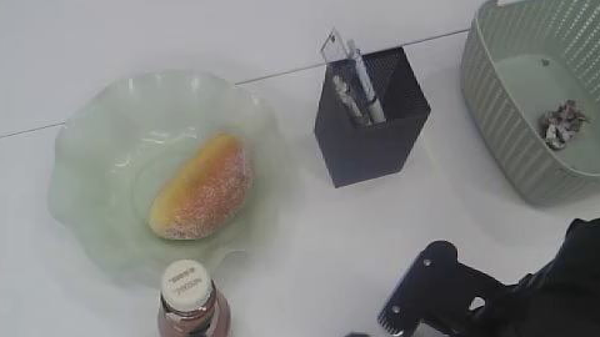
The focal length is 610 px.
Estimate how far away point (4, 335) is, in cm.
54.0
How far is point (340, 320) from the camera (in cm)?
55.4
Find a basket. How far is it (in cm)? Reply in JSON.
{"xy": [515, 40], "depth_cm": 66.5}
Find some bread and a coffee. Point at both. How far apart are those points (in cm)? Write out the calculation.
Bread: at (200, 184), depth ≈ 54.0 cm
Coffee: at (193, 315), depth ≈ 40.5 cm
Gap across the image ≈ 9.4 cm
Depth gap = 54.0 − 40.5 = 13.5 cm
Straight-line distance = √(gap across the image² + depth gap²) = √(9.4² + 13.5²) = 16.5 cm
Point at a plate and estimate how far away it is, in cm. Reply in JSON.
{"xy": [91, 164], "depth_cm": 58.1}
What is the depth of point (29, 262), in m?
0.57
